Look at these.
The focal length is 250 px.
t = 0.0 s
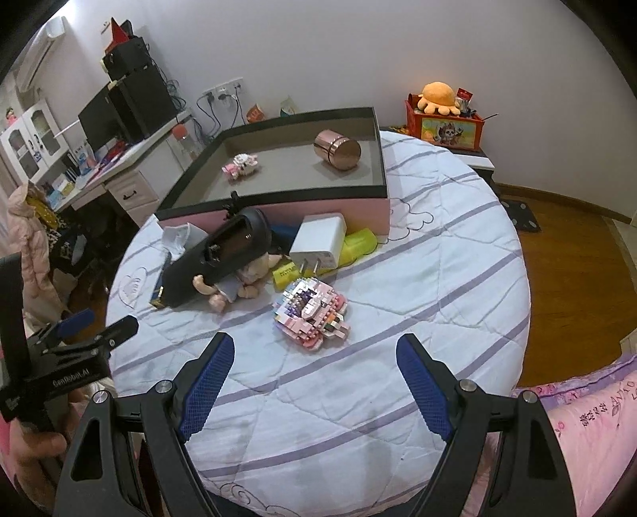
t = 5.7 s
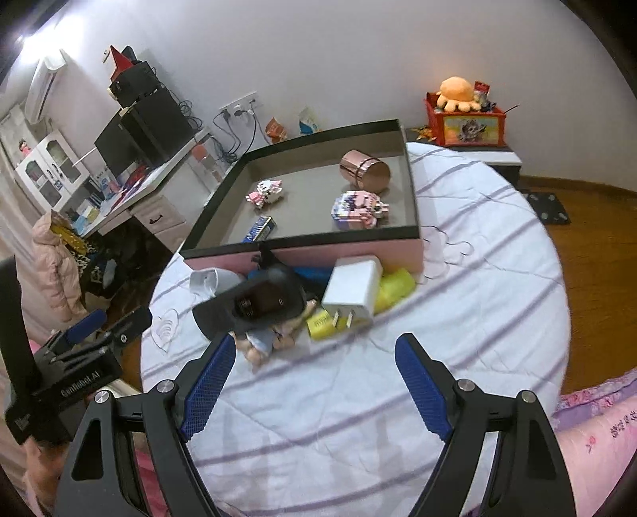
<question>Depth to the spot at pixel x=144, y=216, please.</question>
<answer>The spot at pixel x=144, y=216 sits 99.9 cm from the camera.</answer>
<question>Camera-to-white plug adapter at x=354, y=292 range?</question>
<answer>The camera is separated from the white plug adapter at x=354, y=292 by 18.8 cm.</answer>
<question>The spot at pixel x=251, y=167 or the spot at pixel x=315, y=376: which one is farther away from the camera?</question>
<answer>Of the two, the spot at pixel x=251, y=167 and the spot at pixel x=315, y=376, the farther is the spot at pixel x=251, y=167.</answer>
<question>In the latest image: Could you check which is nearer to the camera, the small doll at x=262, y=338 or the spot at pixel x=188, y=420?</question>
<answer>Of the small doll at x=262, y=338 and the spot at pixel x=188, y=420, the lower depth value goes to the spot at pixel x=188, y=420.</answer>
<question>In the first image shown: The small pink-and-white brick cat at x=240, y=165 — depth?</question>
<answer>The small pink-and-white brick cat at x=240, y=165 has a depth from the camera of 33.6 cm.</answer>
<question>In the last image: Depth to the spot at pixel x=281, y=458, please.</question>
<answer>The picture puts the spot at pixel x=281, y=458 at a depth of 15.6 cm.</answer>
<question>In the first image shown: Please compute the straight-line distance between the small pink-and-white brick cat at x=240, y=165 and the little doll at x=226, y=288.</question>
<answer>From the small pink-and-white brick cat at x=240, y=165 to the little doll at x=226, y=288 it is 21.8 cm.</answer>
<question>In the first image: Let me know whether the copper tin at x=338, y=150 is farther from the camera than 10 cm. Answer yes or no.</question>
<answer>yes</answer>
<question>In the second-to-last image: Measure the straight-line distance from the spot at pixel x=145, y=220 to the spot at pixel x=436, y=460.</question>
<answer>Measured in 3D, the distance from the spot at pixel x=145, y=220 to the spot at pixel x=436, y=460 is 141.3 cm.</answer>
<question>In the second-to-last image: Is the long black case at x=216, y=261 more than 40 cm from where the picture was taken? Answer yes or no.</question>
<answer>no</answer>
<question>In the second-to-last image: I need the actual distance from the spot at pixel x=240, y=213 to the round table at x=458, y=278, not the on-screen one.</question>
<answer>The distance of the spot at pixel x=240, y=213 from the round table at x=458, y=278 is about 19.5 cm.</answer>
